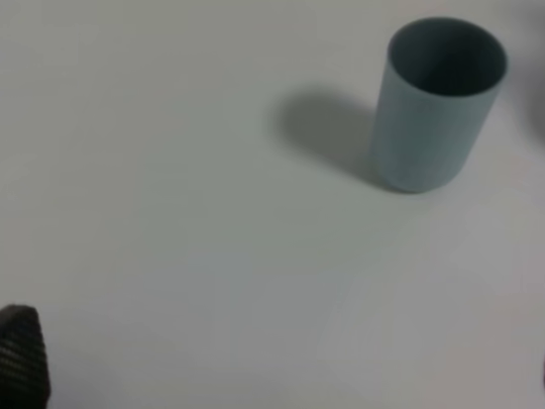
Q: Tell me how much more distant point [228, 11] is than point [443, 41].
A: roughly 159 millimeters
Q: What depth does the camera see point [341, 177] at?
A: roughly 431 millimeters
Q: How far into the scene is the teal cup, counting from the camera?
A: roughly 345 millimeters
